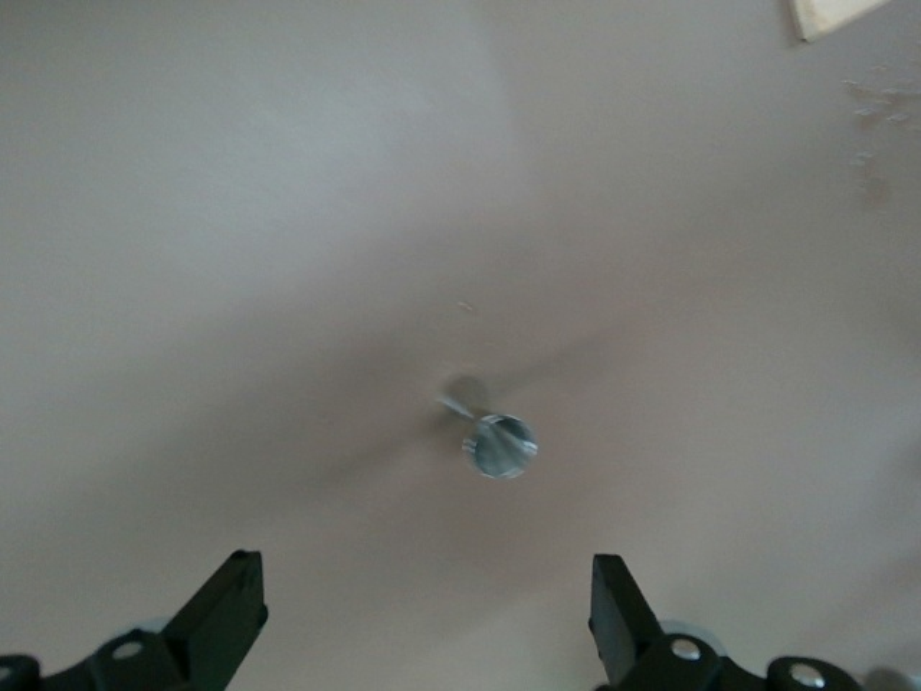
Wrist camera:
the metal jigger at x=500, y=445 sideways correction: Right by 0.035 m
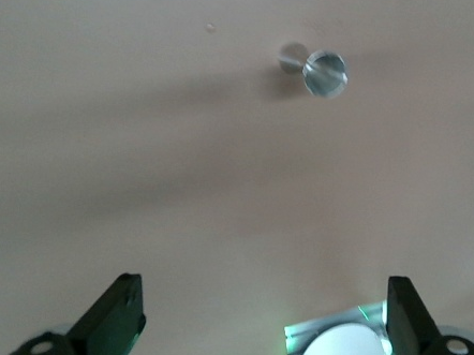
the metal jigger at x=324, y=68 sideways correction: Right by 0.043 m
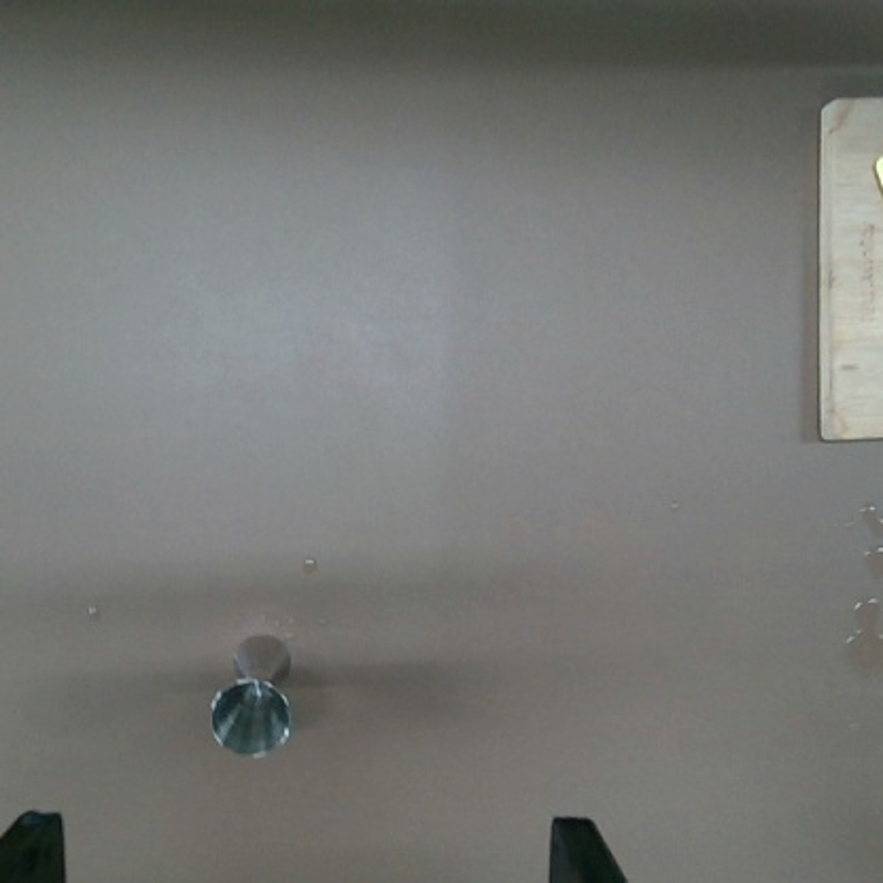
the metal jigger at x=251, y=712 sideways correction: Left by 0.057 m
